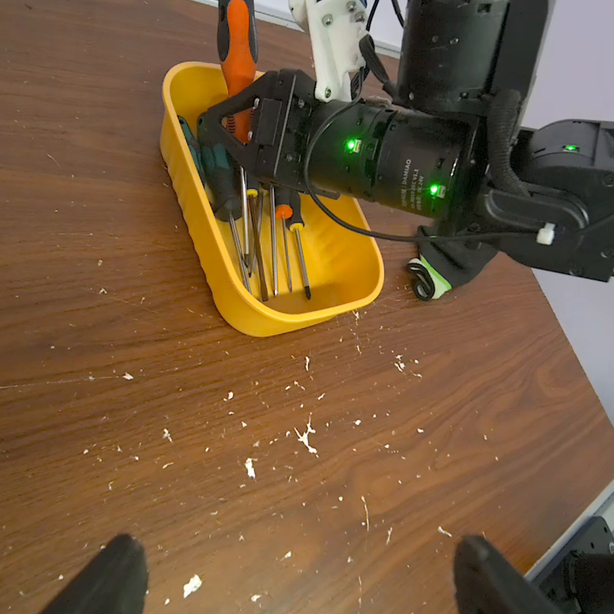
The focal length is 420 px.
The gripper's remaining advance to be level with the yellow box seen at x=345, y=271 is 34 cm.
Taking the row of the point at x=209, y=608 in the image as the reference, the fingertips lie above it.
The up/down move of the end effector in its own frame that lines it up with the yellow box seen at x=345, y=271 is 8 cm down.
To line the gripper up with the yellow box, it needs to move 5 cm right.
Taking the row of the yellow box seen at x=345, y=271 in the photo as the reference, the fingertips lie below it.
